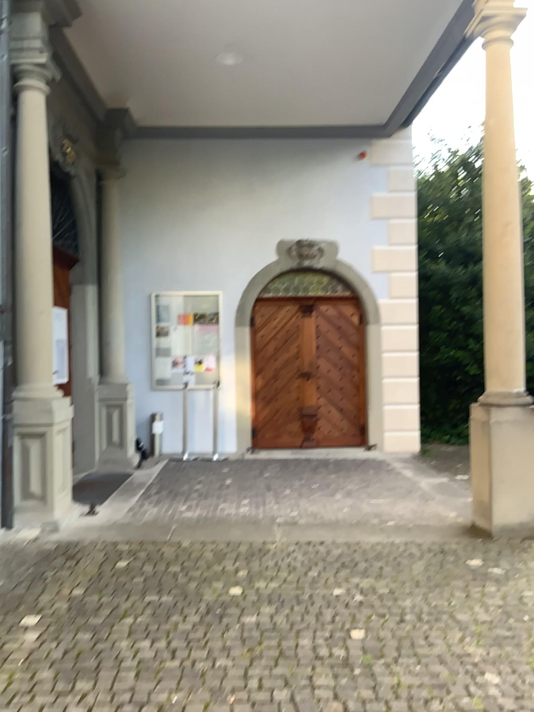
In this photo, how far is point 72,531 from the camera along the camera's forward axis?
14.9 ft

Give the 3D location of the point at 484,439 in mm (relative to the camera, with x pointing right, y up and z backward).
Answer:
(1529, -639, -4168)

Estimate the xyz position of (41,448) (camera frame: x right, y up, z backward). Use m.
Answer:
(-1.74, -0.77, -4.61)

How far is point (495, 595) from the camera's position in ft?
11.7

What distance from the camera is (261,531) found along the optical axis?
15.7ft

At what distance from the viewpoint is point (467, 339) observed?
474 centimetres

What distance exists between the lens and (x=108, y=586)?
11.8 feet

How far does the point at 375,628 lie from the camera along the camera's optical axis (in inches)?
121

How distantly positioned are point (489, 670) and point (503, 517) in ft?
5.64

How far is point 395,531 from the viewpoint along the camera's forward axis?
4785 millimetres

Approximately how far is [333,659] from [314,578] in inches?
41.2

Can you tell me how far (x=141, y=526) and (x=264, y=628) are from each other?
2007 millimetres

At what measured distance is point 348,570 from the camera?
13.0ft

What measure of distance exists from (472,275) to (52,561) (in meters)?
3.73

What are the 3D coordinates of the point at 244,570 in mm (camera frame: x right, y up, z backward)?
(-139, -1468, -3934)

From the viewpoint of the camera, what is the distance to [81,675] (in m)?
2.57
